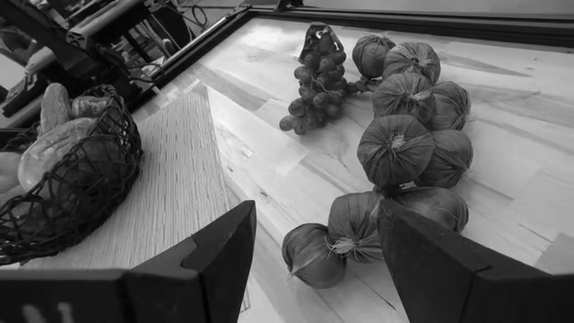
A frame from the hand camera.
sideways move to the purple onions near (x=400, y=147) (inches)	right 2.4
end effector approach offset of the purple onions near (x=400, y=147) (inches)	3.5
